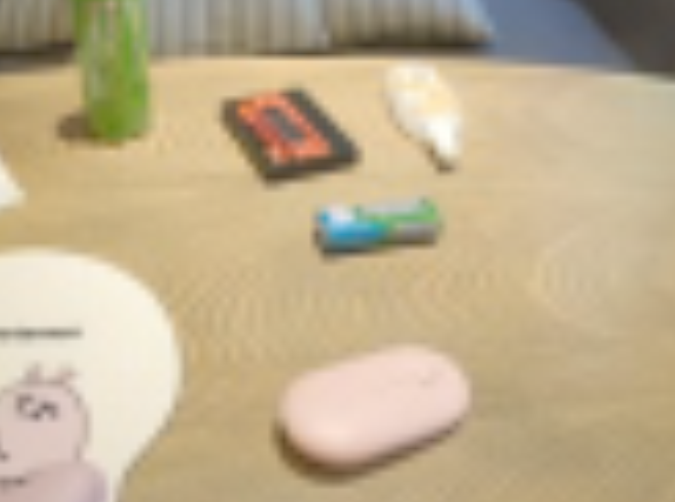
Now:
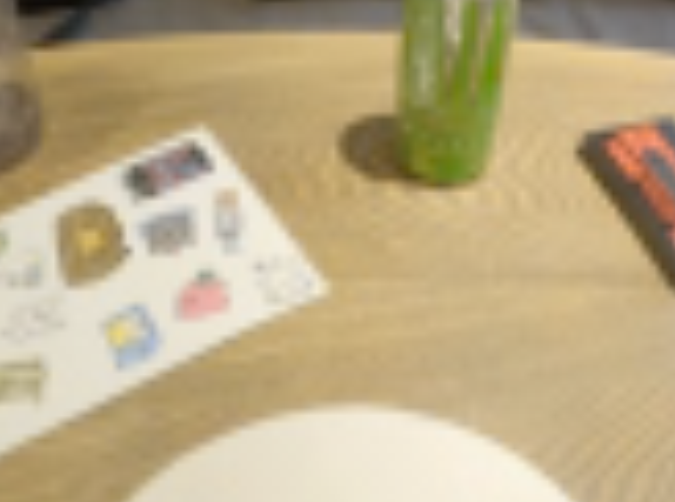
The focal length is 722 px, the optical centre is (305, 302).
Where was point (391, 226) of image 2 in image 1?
[74, 165]
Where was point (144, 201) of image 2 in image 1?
out of view
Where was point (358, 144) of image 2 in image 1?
[68, 124]
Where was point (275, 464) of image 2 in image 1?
out of view
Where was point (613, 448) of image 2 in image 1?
[189, 266]
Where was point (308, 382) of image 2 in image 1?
out of view
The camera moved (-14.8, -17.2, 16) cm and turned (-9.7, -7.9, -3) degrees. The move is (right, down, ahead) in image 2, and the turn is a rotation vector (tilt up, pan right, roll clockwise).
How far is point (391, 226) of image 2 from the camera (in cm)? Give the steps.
In image 1: (74, 165)
Lens distortion: too large to triangulate
Depth by eye ≈ 39.0 cm
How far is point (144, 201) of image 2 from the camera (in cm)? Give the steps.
In image 1: out of view, so can't triangulate
Depth by eye ≈ 41.0 cm
